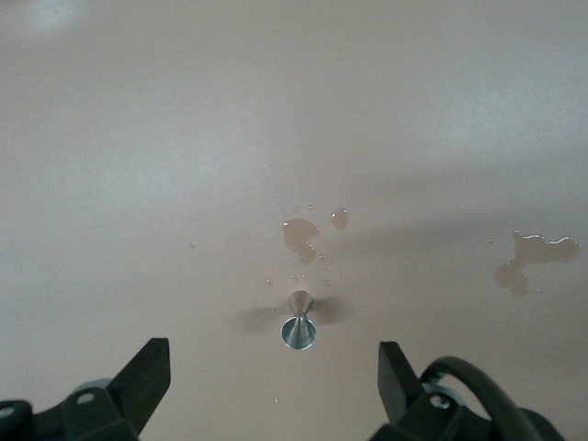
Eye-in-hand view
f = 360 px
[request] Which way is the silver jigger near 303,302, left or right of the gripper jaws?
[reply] right
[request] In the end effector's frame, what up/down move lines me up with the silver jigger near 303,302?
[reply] 104 mm down
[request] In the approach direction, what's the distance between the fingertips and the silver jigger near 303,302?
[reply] 418 mm
